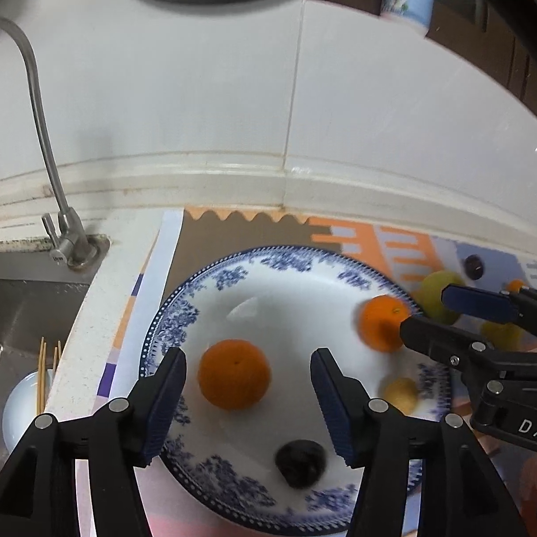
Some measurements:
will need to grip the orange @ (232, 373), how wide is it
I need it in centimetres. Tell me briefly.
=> 3.9 centimeters wide.
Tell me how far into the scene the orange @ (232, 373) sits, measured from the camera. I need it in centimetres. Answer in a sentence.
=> It's roughly 13.3 centimeters from the lens.
